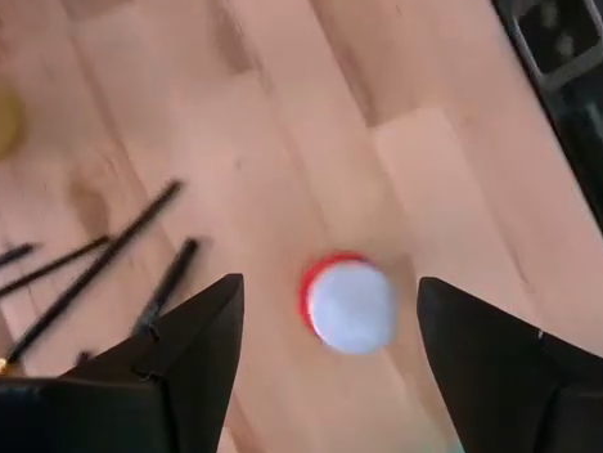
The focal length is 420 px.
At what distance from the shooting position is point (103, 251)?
0.22m

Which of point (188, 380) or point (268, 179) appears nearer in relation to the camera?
point (188, 380)

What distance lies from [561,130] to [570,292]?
0.09m

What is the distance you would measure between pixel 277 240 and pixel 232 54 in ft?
0.35

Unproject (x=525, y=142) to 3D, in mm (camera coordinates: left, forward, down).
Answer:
(-126, 235, -47)

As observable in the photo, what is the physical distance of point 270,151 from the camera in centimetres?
23.1

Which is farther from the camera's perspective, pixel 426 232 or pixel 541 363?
pixel 426 232

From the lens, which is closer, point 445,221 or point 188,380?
point 188,380

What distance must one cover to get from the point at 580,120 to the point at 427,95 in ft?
0.28

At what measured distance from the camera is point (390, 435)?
0.724 feet

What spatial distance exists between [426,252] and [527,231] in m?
0.06

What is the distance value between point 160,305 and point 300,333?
3.00 inches

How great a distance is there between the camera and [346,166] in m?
0.23

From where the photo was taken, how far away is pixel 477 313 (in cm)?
8.3

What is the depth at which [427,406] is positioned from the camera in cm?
22.2

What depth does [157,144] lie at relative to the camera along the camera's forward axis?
23.0 cm

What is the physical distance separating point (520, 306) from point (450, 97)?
12.3 centimetres

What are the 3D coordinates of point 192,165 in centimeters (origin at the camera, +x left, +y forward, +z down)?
(6.0, 22.9, -3.4)

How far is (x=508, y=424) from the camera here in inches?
2.72

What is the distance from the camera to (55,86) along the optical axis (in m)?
0.23

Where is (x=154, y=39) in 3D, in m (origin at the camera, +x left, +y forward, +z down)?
(0.083, 0.235, -0.106)
